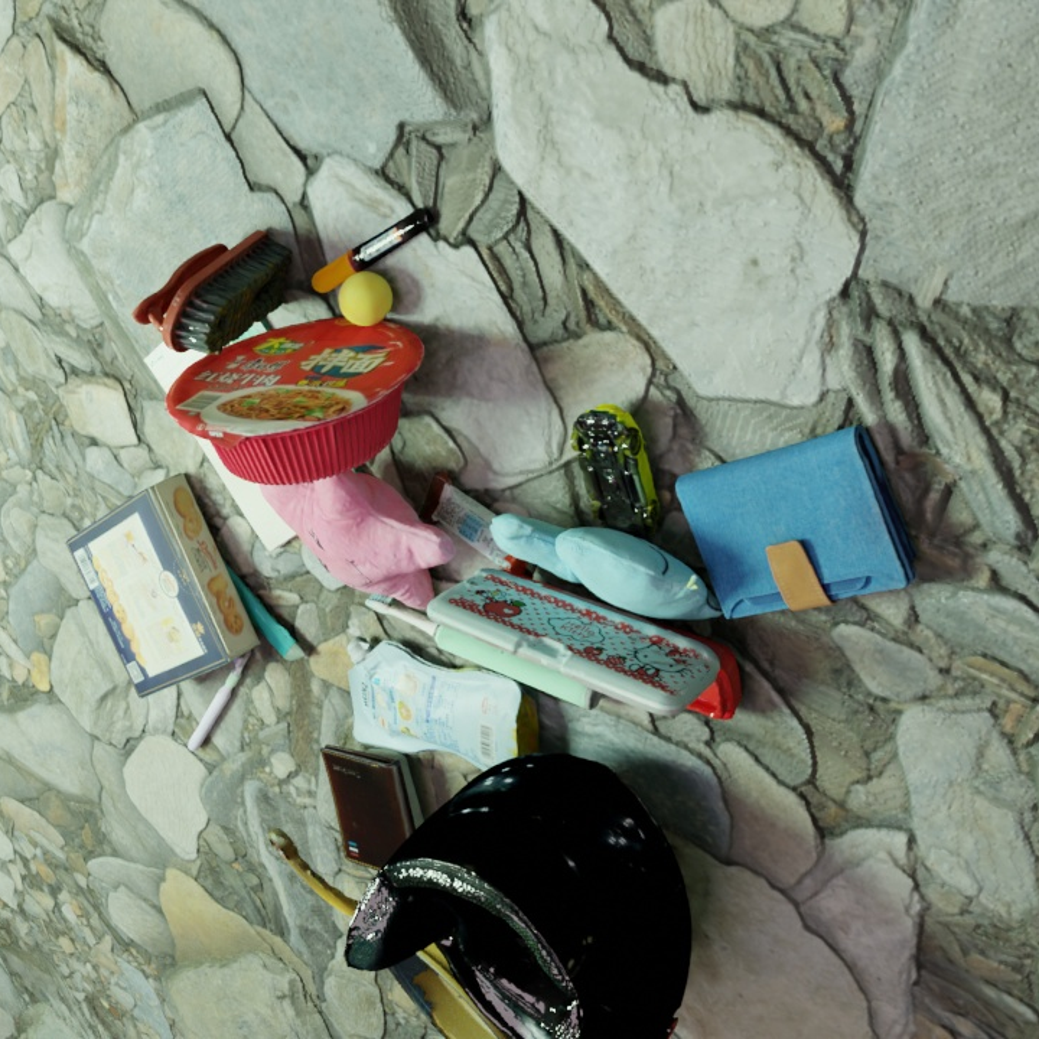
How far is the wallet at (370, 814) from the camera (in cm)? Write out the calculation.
Edges: (354, 749), (380, 867)
Real size across the view ≈ 11.1 cm
Apparent size = sqrt((380 - 354)^2 + (867 - 749)^2) = 121 px
Focal length ≈ 1320 px
Depth = focal length * real size / apparent size = 1320 * 11.1 / 121 = 121.1 cm
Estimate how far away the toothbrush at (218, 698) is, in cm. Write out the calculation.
Edges: (250, 651), (192, 752)
Real size across the view ≈ 11.9 cm
Apparent size = sqrt((250 - 192)^2 + (752 - 651)^2) = 116 px
Depth = focal length * real size / apparent size = 1320 * 11.9 / 116 = 135.4 cm
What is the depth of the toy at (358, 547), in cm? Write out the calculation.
Edges: (285, 486), (423, 608)
Real size across the view ≈ 14.8 cm
Apparent size = sqrt((423 - 285)^2 + (608 - 486)^2) = 184 px
Depth = focal length * real size / apparent size = 1320 * 14.8 / 184 = 106.2 cm
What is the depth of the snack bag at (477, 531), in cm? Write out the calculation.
Edges: (429, 488), (532, 575)
Real size across the view ≈ 10.4 cm
Apparent size = sqrt((532 - 429)^2 + (575 - 488)^2) = 135 px
Depth = focal length * real size / apparent size = 1320 * 10.4 / 135 = 101.7 cm
